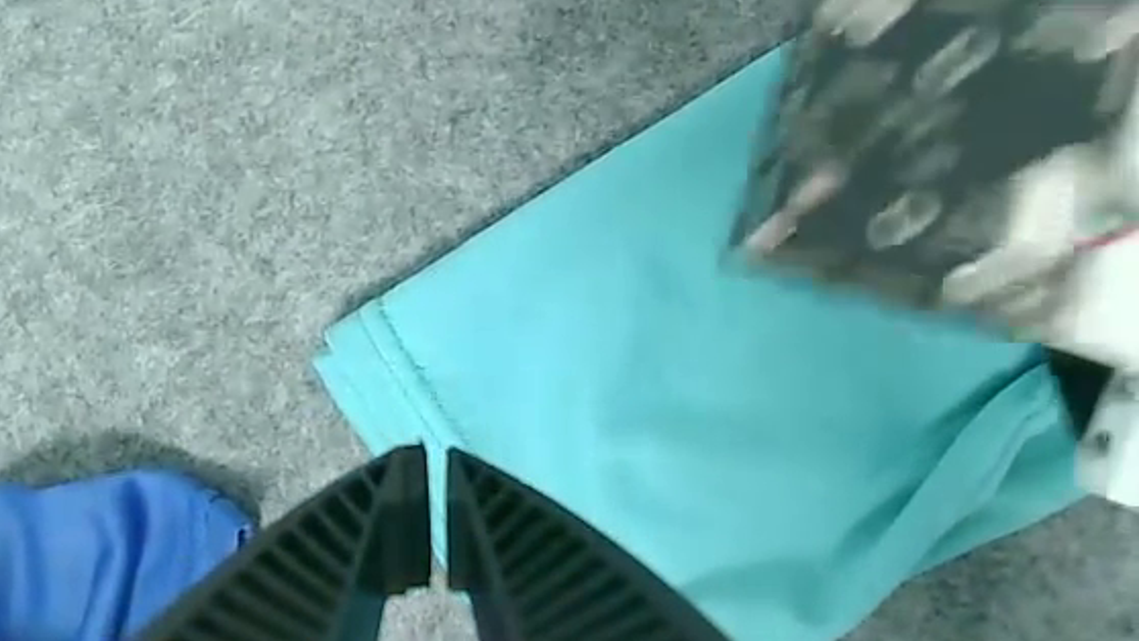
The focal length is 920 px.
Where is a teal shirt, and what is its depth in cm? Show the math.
Position in the image: (650, 374)
Opposite edges: (564, 180), (846, 630)
Apparent size = √((846 - 564)² + (630 - 180)²) = 531 px
Real size ≈ 14.3 cm
Distance from the camera = focal length · real size / apparent size = 920 · 14.3 / 531 = 24.8 cm
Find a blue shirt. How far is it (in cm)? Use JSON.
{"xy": [39, 605], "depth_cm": 28.2}
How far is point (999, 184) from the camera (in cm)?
9.9
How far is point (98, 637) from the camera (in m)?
0.275
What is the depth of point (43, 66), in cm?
28.0
